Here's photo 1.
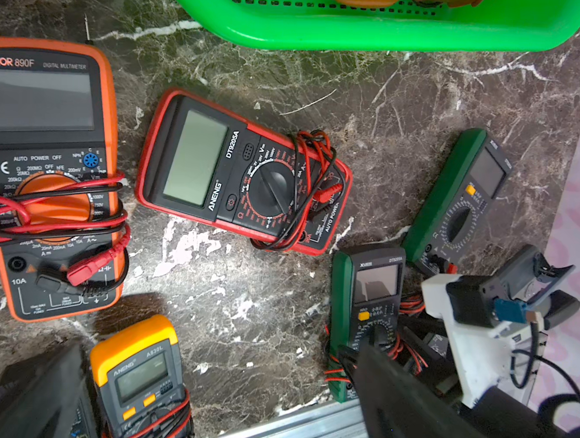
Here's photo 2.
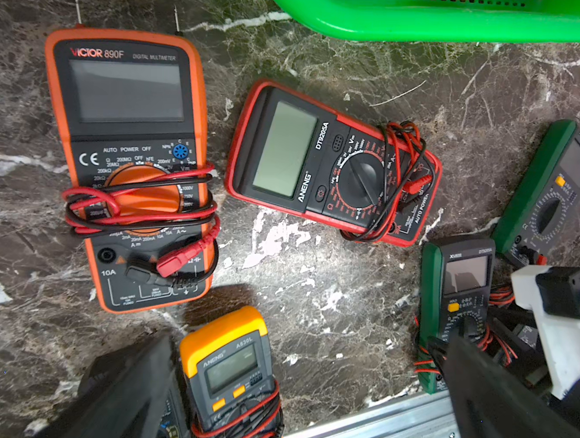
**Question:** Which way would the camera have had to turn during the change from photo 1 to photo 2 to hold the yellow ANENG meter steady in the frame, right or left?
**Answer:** Right

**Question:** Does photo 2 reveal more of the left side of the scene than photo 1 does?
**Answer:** Yes

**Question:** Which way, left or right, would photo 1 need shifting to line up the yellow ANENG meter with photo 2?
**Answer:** Right

